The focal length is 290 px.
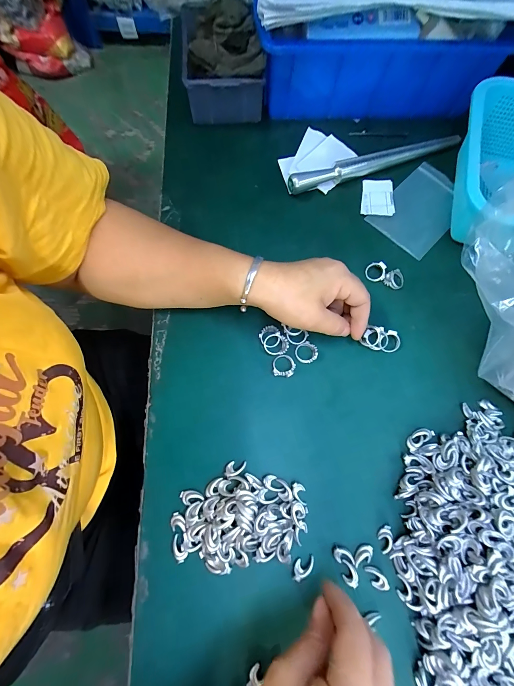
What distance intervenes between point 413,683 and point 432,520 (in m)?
0.118

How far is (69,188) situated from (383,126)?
37.7 centimetres

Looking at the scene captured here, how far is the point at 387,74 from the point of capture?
0.329 metres

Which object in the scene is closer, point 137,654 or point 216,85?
point 137,654

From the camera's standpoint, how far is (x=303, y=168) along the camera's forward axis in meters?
0.347

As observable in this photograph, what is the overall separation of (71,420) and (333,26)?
1.477ft

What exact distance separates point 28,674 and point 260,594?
957mm

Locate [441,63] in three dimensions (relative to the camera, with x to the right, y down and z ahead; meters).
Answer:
(0.204, -0.308, 0.321)

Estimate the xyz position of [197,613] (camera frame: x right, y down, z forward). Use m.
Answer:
(-0.049, 0.219, 0.237)

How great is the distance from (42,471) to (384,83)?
1.671 ft

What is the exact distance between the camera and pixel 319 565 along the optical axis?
243mm

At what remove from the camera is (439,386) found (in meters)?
0.293

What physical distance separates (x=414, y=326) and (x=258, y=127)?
12.69 inches

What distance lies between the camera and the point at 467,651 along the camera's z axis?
0.712 feet

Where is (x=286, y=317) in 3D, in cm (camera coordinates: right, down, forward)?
(2.6, -2.3, 25.7)

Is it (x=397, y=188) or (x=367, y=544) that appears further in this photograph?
(x=397, y=188)

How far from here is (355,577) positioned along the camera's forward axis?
0.786ft

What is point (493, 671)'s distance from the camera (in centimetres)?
20.9

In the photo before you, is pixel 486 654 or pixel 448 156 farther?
pixel 448 156

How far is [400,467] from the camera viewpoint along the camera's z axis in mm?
269

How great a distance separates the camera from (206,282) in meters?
0.266
